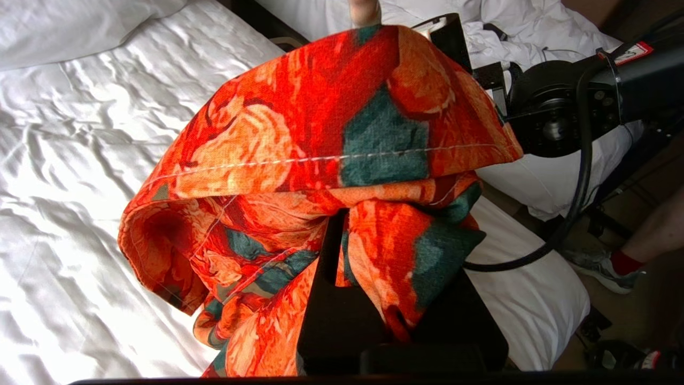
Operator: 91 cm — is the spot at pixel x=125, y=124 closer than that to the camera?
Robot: Yes.
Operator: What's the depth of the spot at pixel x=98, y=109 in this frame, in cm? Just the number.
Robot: 62.1
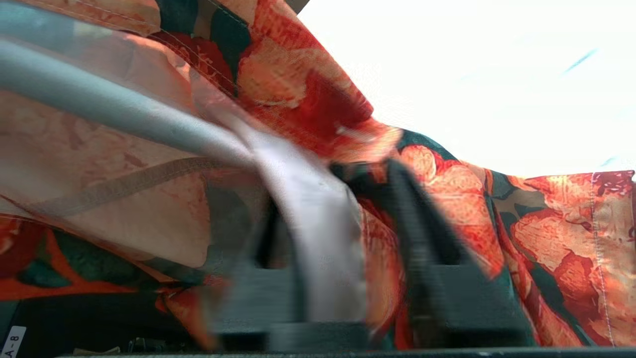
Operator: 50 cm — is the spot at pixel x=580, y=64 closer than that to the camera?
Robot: Yes.
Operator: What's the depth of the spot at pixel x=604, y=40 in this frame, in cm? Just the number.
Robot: 25.7
